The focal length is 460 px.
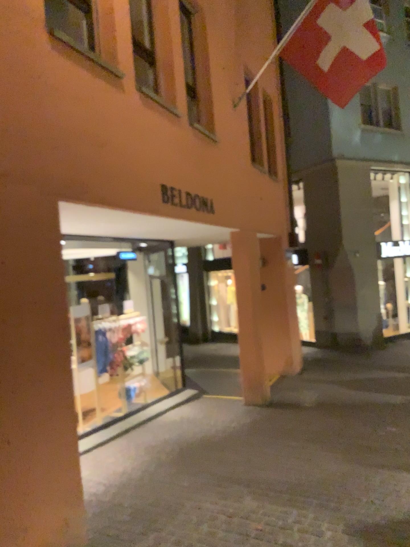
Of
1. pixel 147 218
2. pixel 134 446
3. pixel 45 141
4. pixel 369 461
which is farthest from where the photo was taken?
pixel 134 446

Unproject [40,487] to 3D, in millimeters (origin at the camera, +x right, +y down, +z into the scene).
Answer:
(-849, 1140, 2398)

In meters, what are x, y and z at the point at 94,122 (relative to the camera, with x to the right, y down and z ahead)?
(-0.75, -0.99, 3.13)

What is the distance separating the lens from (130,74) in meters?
3.69

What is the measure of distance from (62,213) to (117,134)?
88 centimetres

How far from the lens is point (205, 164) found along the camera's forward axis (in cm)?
487

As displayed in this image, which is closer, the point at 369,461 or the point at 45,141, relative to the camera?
the point at 45,141

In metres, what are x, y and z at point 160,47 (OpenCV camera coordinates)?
(-0.43, -2.16, 4.53)

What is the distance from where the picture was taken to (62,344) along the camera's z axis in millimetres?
2648

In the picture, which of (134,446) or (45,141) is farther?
(134,446)

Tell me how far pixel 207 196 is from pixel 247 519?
299 centimetres

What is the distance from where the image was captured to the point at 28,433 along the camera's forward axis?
92.6 inches

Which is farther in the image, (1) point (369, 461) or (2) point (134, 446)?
(2) point (134, 446)

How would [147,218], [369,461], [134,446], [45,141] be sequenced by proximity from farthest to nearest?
1. [134,446]
2. [369,461]
3. [147,218]
4. [45,141]

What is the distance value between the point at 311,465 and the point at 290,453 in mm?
365

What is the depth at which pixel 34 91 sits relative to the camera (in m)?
2.60

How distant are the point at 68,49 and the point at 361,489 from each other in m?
3.90

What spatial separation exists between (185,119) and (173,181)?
86cm

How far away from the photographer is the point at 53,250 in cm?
262

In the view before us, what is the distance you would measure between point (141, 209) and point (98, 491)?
2299 millimetres

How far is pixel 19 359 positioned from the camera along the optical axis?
2365 mm

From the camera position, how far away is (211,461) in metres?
4.37

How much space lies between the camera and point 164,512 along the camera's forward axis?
133 inches
